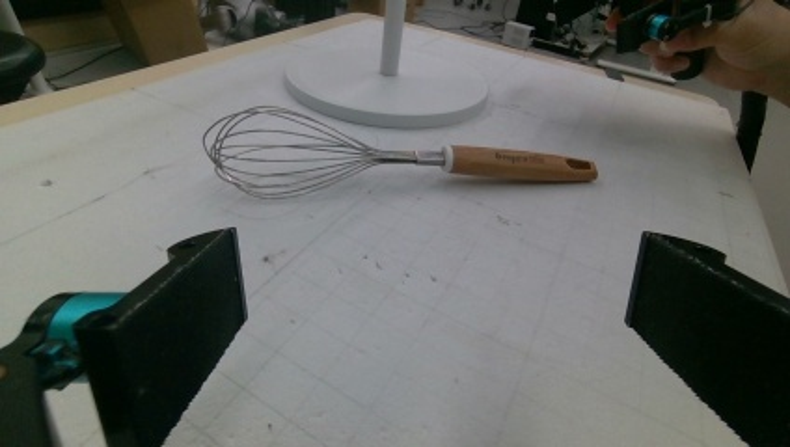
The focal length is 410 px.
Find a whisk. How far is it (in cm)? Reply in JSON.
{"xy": [280, 153], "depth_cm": 29.9}
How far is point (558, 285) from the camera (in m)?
0.22
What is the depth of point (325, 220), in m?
0.24
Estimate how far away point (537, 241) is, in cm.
25.0
